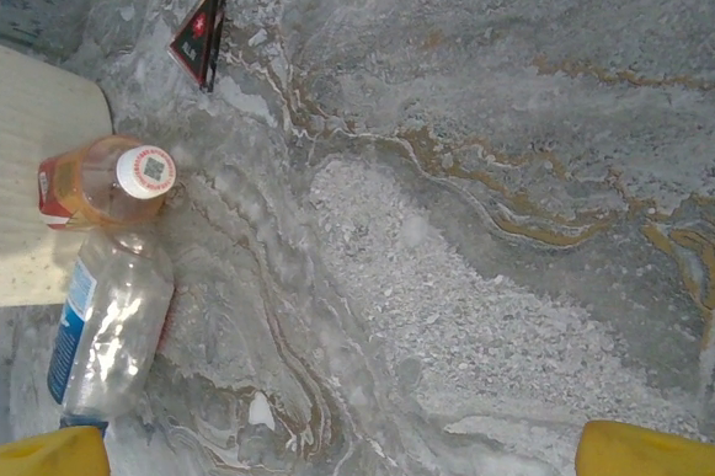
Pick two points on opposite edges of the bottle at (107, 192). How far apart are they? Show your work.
Physical span ≈ 5.6 cm
Edges: (103, 137), (110, 225)
Apparent span = sqrt((110 - 103)^2 + (225 - 137)^2) = 88 px
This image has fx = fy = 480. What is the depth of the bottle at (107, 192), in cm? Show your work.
Depth = focal length * physical span / apparent span = 480 * 5.6 / 88 = 30.5 cm
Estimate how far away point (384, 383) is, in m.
0.192
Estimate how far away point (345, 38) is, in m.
0.219
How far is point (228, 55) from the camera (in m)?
0.289
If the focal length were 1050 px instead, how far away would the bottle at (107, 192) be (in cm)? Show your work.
Depth = focal length * physical span / apparent span = 1050 * 5.6 / 88 = 66.8 cm
